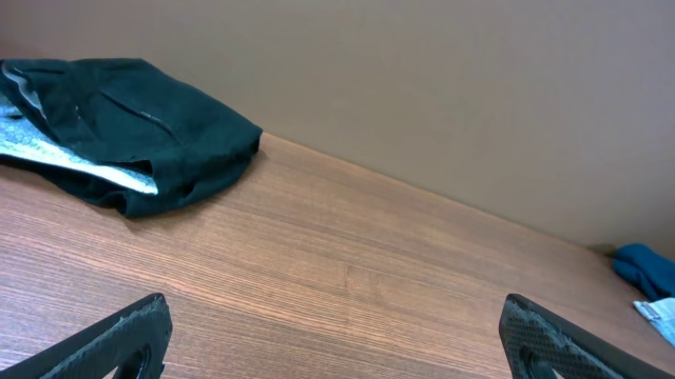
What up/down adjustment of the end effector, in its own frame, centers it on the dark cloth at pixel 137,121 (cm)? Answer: Down 3.1 cm
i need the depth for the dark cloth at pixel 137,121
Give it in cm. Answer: About 40.0 cm
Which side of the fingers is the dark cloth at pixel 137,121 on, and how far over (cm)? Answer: Left 23.6 cm
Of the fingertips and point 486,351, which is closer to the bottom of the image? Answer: Point 486,351
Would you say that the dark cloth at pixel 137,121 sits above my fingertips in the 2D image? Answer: Yes
